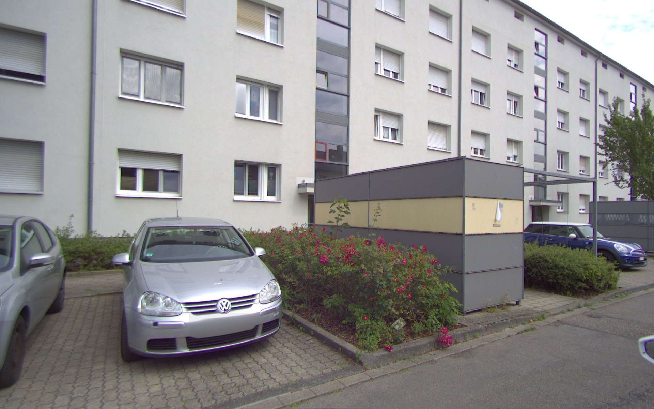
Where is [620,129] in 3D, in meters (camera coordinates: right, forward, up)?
(16.33, 18.82, 4.20)

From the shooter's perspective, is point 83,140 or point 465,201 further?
point 83,140

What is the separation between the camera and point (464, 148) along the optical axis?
18192mm

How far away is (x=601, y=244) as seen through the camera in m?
10.5

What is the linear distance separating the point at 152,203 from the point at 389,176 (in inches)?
300

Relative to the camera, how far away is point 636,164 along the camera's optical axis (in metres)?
18.3

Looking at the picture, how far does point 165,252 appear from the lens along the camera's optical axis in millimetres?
5338

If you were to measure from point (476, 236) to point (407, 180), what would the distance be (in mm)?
1449

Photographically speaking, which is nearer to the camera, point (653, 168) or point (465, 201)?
point (465, 201)

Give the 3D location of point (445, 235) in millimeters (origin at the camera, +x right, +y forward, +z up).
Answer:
(1790, 5200, -420)

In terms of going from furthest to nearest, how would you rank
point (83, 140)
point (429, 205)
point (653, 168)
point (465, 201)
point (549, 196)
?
1. point (549, 196)
2. point (653, 168)
3. point (83, 140)
4. point (429, 205)
5. point (465, 201)

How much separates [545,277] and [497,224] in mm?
2628

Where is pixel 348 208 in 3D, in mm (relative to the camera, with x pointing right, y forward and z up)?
(419, 7335, -24)

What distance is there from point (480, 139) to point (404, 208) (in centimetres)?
1578

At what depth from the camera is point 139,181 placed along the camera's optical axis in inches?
403

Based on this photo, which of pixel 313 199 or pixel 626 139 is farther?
pixel 626 139

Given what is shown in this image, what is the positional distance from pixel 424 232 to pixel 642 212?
16276mm

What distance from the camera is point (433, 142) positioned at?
677 inches

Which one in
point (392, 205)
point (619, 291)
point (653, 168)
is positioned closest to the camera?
point (392, 205)

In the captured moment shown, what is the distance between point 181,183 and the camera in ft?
34.8

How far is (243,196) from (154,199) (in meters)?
2.85

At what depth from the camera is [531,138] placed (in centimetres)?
2191

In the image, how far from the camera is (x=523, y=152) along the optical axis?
21.3m
